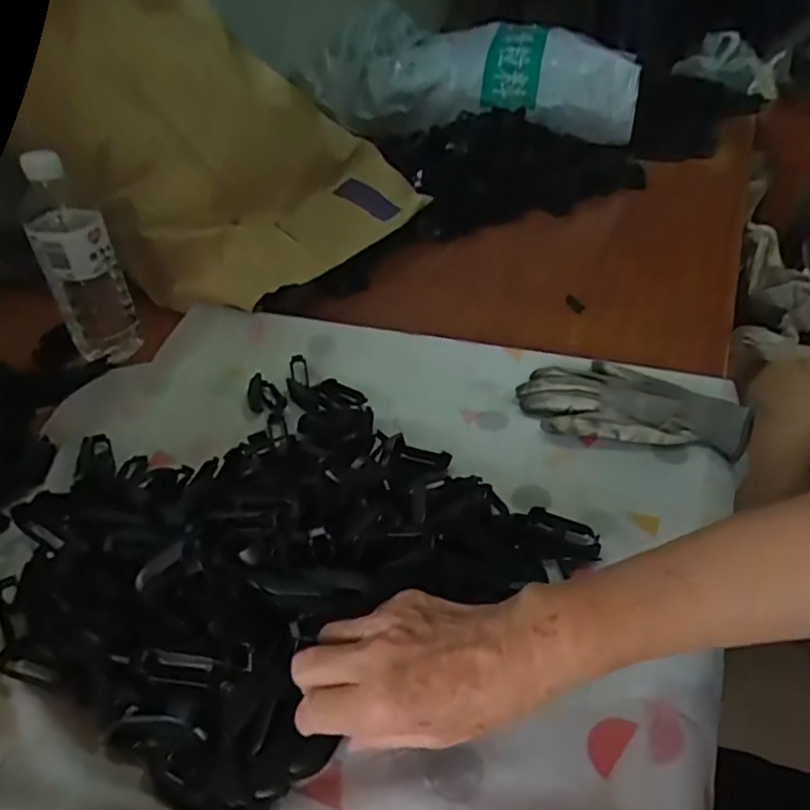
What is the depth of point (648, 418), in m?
0.59
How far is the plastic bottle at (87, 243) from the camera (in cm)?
64.0
